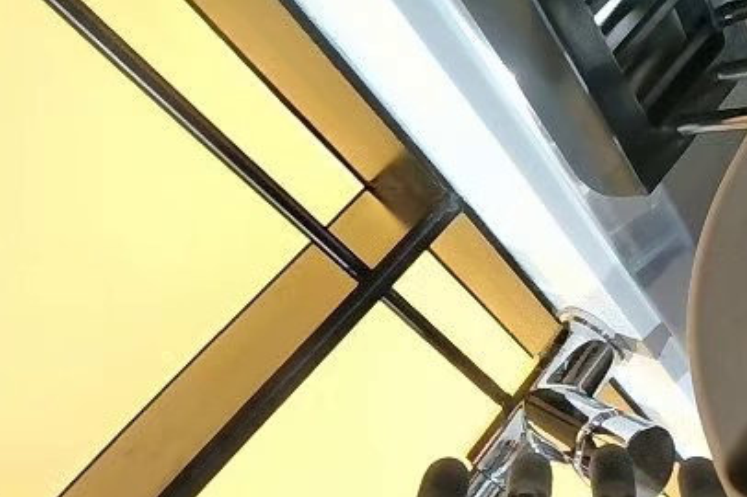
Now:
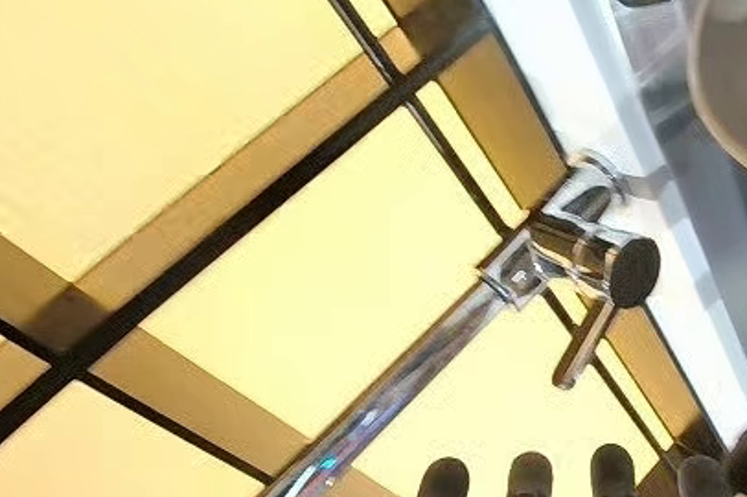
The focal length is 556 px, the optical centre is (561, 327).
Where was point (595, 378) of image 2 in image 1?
out of view
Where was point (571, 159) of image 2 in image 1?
[562, 315]
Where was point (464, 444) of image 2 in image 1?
out of view
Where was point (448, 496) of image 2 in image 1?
on the gripper
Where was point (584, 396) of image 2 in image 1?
out of view
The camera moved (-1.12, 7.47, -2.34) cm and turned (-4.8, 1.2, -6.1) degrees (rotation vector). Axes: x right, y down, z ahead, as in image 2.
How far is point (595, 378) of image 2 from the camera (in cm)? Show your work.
Match in image 1: out of view, so can't triangulate
Depth by eye ≈ 54.1 cm
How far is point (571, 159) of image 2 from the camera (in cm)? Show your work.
Match in image 1: (562, 315)
Lens distortion: small
Corrected for the turn = (562, 315) rotated by (4.8, -1.2, 6.1) degrees = (554, 268)
Shift in y = 268 − 159 = 109 px
Pixels from centre = 268 − 327 = -59 px
Depth = (focal length × move down − pixels from centre × move ahead) / shift = (556 × 7.47 − (-59) × (-2.34)) / 109 = (4153.32 − 138.06) / 109 = 4015.26 / 109 = 36.8 cm
